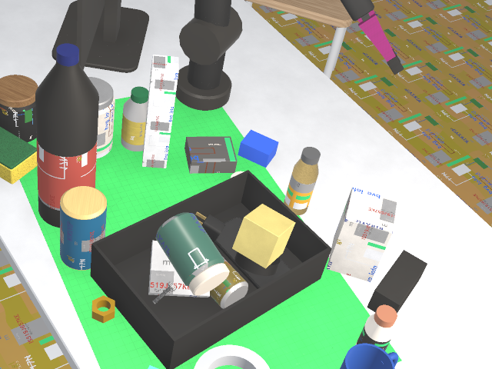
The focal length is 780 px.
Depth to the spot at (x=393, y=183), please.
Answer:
1.441 m
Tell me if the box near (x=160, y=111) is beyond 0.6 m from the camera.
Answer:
yep
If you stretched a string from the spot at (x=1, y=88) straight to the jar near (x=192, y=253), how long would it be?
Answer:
0.469 m
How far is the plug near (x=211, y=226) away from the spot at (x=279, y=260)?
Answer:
0.119 m
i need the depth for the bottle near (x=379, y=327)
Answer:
1.096 m
